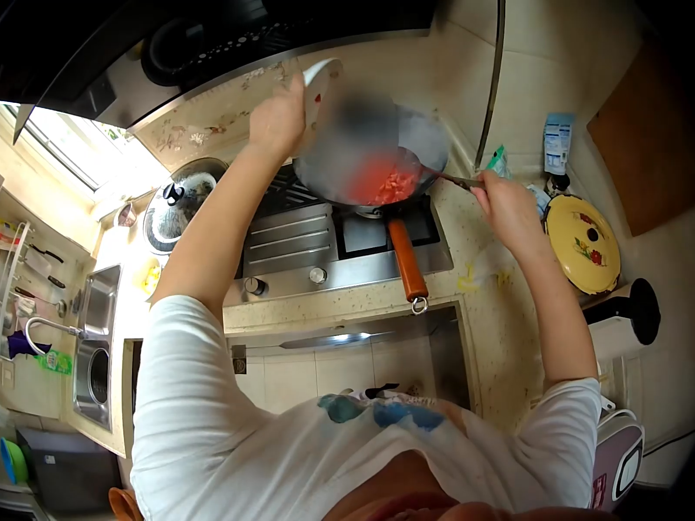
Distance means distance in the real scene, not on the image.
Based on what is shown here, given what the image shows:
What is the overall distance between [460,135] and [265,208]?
0.604m

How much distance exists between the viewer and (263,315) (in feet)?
2.009

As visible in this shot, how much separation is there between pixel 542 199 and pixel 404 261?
543 mm

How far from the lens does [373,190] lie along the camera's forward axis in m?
0.575

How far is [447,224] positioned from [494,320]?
0.259 m

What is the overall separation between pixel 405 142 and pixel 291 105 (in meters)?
0.279

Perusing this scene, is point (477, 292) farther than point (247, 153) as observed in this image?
Yes

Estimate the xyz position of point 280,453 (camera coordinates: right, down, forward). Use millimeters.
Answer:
(-52, 158, 171)

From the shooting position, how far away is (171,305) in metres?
0.211

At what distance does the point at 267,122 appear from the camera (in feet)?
0.972

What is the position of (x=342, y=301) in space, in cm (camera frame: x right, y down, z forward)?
(-1.1, 9.2, 59.7)

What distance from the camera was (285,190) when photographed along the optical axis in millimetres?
754

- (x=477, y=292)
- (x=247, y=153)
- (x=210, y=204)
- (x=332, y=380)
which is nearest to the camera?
(x=210, y=204)

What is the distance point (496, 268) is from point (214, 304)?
1.872 feet

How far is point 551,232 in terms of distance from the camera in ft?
1.446

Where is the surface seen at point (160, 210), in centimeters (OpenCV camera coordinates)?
(-49.9, -14.2, 58.4)

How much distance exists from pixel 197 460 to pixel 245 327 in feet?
1.664

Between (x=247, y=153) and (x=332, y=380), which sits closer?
(x=247, y=153)

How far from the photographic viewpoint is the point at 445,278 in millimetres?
579

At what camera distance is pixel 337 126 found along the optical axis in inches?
25.91

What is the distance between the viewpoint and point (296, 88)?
0.297 meters

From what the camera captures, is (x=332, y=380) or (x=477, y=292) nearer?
(x=477, y=292)

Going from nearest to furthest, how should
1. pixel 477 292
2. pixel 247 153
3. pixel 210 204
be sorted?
1. pixel 210 204
2. pixel 247 153
3. pixel 477 292
